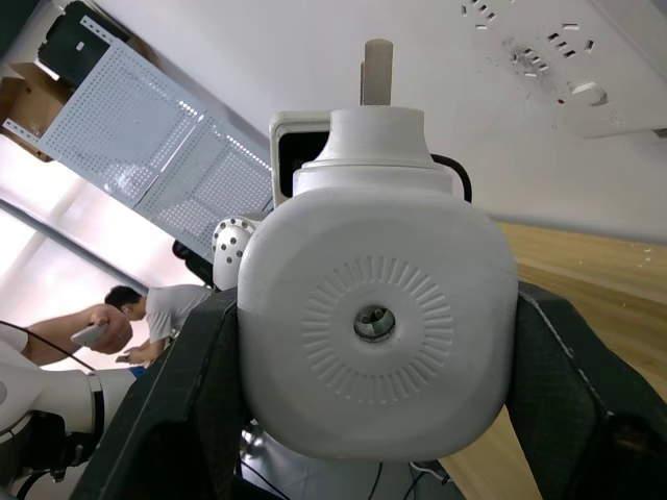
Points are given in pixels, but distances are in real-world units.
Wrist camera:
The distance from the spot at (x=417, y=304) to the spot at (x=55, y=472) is 13 inches.
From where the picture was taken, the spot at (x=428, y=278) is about 3 inches away.
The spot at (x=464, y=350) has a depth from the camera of 3 inches.
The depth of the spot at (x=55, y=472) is 11 inches.
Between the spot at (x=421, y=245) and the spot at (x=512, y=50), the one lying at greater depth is the spot at (x=512, y=50).
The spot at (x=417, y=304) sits 3 inches from the camera.
